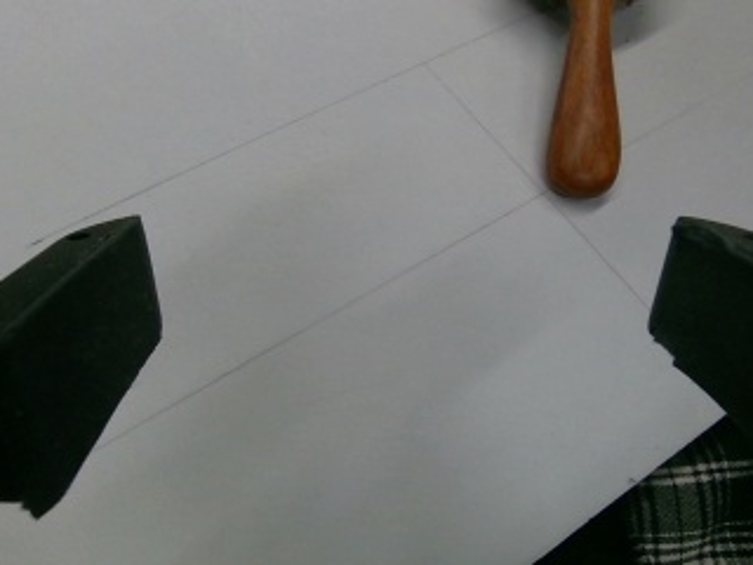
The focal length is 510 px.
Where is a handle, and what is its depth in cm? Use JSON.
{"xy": [584, 144], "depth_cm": 21.0}
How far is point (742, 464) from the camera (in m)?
0.222
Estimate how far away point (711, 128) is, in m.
0.235
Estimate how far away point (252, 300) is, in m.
0.196
